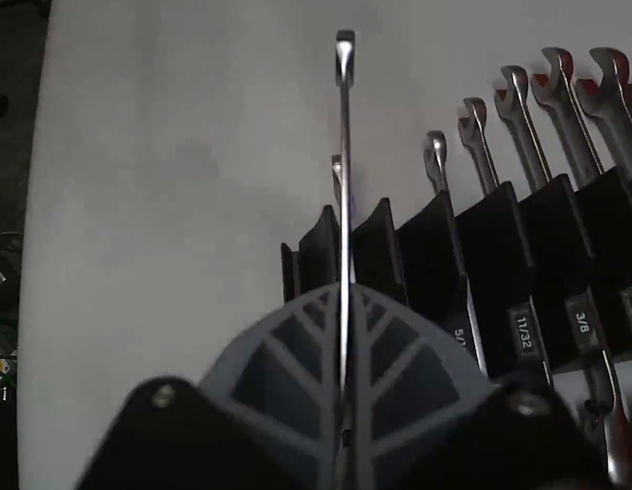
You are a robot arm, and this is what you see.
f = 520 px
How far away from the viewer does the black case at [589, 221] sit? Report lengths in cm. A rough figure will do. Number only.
15
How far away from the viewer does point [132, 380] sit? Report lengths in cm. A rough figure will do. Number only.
19
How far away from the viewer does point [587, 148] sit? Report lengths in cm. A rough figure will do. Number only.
18
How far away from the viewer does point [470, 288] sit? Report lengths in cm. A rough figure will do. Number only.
16
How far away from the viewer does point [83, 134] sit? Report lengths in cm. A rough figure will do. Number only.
23
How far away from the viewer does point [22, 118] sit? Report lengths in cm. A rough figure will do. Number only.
139
